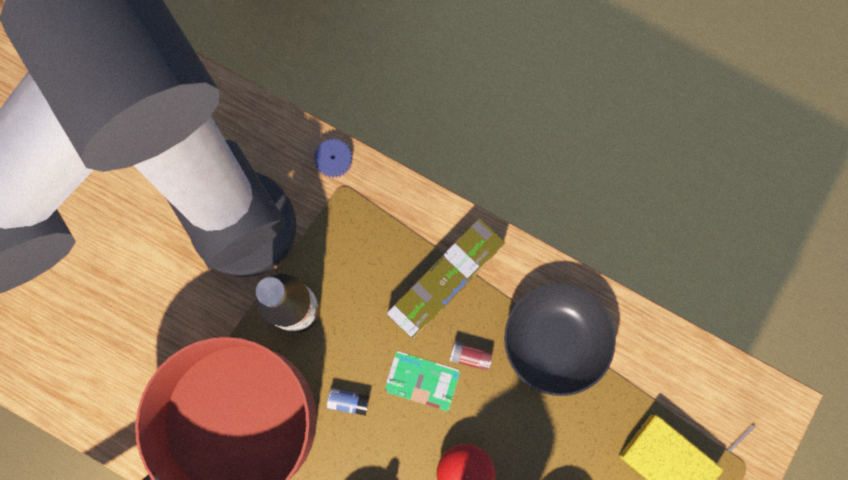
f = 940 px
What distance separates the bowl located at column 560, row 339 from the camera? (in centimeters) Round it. I'd say 122 cm.
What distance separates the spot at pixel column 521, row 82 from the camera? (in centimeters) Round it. I'd say 204 cm.
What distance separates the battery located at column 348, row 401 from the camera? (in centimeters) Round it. I'd say 118 cm.
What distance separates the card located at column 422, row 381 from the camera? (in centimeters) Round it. I'd say 121 cm.
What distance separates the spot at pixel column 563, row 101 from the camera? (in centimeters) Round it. I'd say 204 cm.
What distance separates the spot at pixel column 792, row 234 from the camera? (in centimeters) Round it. I'd say 200 cm.
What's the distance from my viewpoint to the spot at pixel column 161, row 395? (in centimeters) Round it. About 116 cm from the camera.
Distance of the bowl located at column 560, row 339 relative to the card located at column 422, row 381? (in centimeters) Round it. Straight line: 19 cm.
